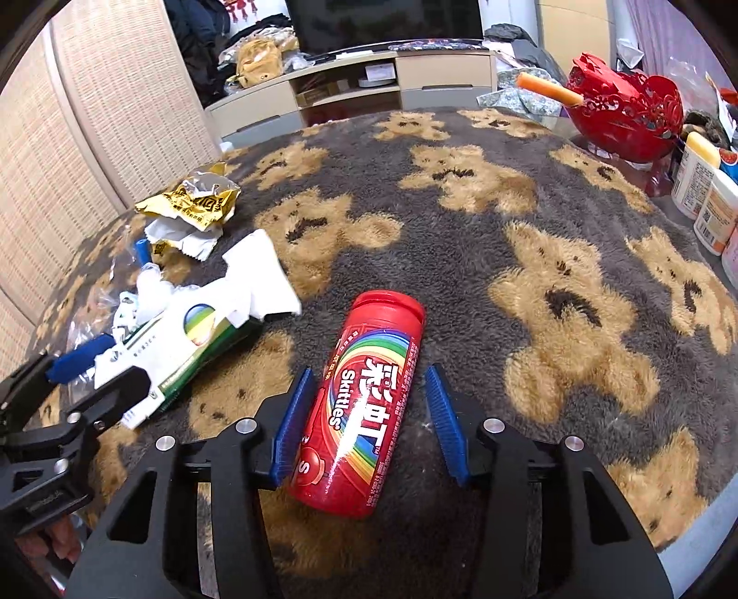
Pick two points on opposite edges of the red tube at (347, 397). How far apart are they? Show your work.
Actual size ≈ 3.2 cm
Opposite edges: (318, 389), (402, 413)
Size in the image = √((402 − 318)² + (413 − 389)²) = 87 px
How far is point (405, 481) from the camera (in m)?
0.094
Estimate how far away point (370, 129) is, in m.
0.320
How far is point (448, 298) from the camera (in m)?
0.141
